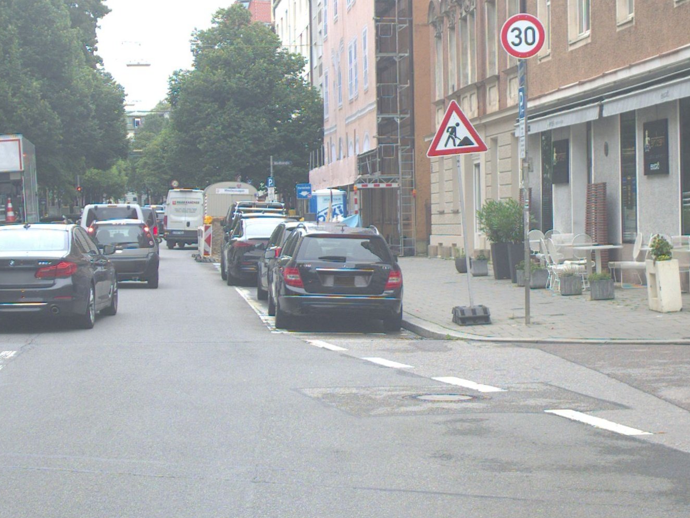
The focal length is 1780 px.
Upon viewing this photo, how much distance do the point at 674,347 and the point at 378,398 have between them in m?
6.49

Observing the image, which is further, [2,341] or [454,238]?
[454,238]

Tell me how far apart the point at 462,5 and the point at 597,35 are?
15602 millimetres

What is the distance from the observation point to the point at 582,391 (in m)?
15.7

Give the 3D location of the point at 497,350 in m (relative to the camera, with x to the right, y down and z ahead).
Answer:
(1.75, 1.05, 20.57)

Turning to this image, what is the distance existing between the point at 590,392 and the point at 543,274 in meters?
17.9

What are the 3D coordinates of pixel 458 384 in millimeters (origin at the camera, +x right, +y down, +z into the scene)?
(1030, 1132, 16248)

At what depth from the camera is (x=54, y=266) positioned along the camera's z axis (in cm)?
2329

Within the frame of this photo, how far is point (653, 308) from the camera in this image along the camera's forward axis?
2521 cm

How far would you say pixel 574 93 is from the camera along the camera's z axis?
37.3 m

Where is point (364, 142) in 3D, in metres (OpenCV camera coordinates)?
(0.74, -4.47, 69.08)

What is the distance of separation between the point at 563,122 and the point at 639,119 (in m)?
5.19

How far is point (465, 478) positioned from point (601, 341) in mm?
10814

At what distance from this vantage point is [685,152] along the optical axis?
29.7 metres

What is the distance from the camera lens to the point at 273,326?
82.4 ft

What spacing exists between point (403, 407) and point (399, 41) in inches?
2127

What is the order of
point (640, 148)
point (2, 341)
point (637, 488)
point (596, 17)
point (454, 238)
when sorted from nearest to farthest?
1. point (637, 488)
2. point (2, 341)
3. point (640, 148)
4. point (596, 17)
5. point (454, 238)

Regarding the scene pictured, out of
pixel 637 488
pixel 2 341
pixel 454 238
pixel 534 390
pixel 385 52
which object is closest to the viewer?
pixel 637 488

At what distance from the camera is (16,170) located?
51.0 m

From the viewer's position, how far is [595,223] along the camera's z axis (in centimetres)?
3693

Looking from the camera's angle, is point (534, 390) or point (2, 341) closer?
point (534, 390)

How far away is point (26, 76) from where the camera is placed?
67.5 m
